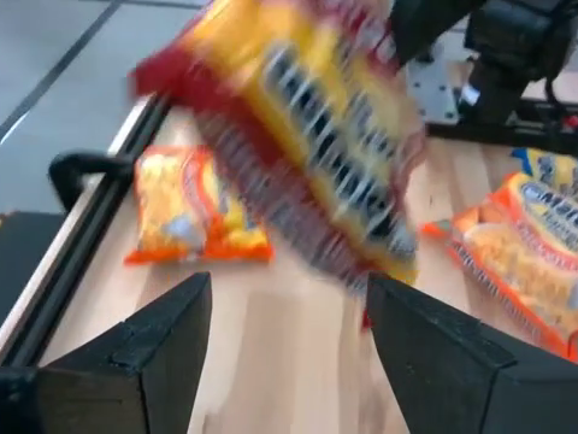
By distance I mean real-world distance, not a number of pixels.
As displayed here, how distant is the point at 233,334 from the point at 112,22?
271.9cm

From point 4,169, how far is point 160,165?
5.283ft

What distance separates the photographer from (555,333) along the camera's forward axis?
11.50 inches

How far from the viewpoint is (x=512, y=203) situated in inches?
13.81

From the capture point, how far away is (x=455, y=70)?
0.51 meters

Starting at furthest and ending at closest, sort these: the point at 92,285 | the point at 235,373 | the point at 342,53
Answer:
the point at 92,285, the point at 235,373, the point at 342,53

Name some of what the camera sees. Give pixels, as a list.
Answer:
- held packet [312,133]

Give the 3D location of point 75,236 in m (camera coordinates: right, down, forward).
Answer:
(-0.181, 0.017, 0.315)

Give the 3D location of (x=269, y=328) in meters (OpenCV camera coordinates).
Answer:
(-0.016, 0.085, 0.298)

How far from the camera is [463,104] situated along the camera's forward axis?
45.7 centimetres

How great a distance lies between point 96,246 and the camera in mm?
326

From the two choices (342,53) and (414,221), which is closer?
(342,53)

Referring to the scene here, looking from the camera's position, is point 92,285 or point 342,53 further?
point 92,285

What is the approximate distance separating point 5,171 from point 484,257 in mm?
1813

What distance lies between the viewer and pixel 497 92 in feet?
1.40

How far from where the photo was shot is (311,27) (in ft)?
0.39

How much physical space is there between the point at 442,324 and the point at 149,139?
0.40 meters

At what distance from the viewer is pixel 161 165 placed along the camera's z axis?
1.124 ft
